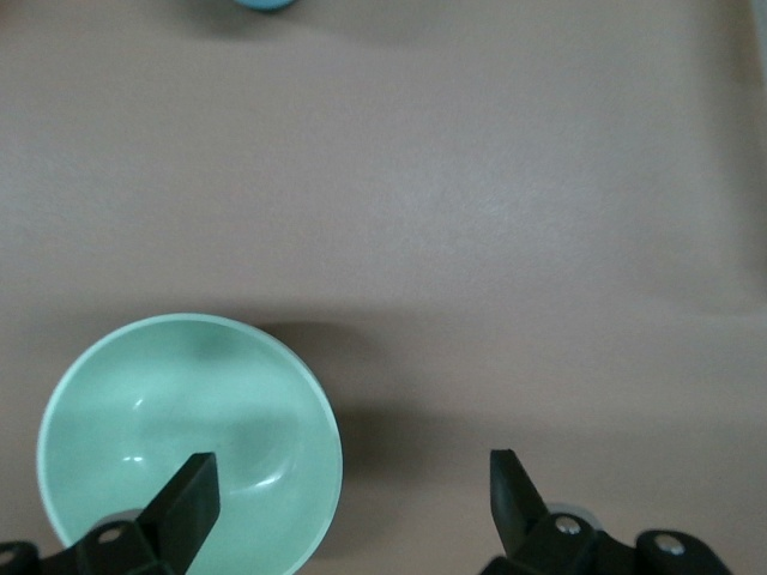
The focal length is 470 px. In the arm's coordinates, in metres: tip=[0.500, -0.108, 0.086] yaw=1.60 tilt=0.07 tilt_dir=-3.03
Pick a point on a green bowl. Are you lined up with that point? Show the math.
Green bowl: pixel (176, 386)
Going straight down, the gripper lands at: (366, 390)
Error right in the image ~ -0.102 m
Error up in the image ~ 0.005 m
Image right, in the arm's axes = (cos(yaw), sin(yaw)) = (cos(1.60), sin(1.60)) = (-0.029, 1.000)
Image up, in the arm's axes = (-sin(yaw), cos(yaw)) = (-1.000, -0.029)
Move = error right * image right + error up * image up = -0.102 * (-0.029, 1.000) + 0.005 * (-1.000, -0.029) = (-0.002, -0.102) m
Target = tip + move = (0.500, -0.108) + (-0.002, -0.102) = (0.498, -0.210) m
Distance to move = sqrt((-0.002)**2 + (-0.102)**2) = 0.102 m
Lined up (within 0.02 m)? 0.102 >= 0.02, so no
